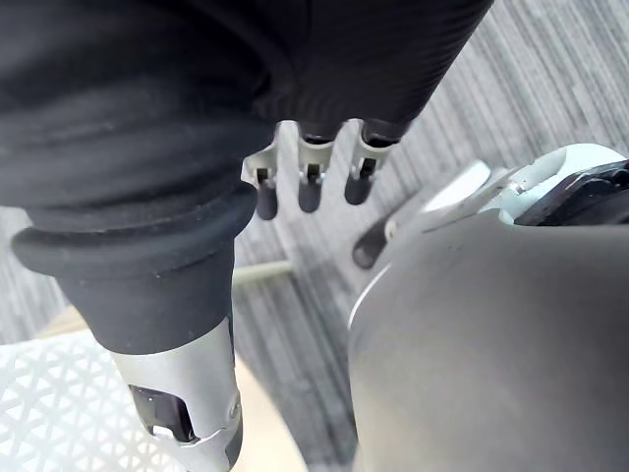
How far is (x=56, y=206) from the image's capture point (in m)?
0.045

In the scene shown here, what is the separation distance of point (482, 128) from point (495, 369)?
0.569 m

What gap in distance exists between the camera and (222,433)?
8.4cm

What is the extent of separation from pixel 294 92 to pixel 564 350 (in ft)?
0.355

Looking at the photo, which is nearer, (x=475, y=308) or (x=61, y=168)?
(x=61, y=168)

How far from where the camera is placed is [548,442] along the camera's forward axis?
83 millimetres

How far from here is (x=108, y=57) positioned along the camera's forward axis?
1.35 inches

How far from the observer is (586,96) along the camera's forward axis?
486 millimetres

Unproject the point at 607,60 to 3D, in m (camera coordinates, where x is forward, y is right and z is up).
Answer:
(0.472, 0.501, 0.312)

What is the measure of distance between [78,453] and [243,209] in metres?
0.277

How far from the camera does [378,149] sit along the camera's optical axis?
139 millimetres

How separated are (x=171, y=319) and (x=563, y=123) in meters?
0.679

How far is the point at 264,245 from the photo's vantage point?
0.690 m

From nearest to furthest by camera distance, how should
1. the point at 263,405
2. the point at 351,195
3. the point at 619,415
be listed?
the point at 619,415, the point at 351,195, the point at 263,405

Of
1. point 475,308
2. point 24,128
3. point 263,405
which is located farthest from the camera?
point 263,405

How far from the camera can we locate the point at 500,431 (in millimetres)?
93

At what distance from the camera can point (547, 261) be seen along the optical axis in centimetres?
11.2

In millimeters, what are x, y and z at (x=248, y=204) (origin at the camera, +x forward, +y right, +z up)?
(62, -12, 9)

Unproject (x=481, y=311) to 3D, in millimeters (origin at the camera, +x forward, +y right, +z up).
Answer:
(117, 69, -25)

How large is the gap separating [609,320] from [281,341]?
64.9cm

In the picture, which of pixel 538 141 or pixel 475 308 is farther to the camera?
pixel 538 141

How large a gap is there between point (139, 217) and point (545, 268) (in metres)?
0.133
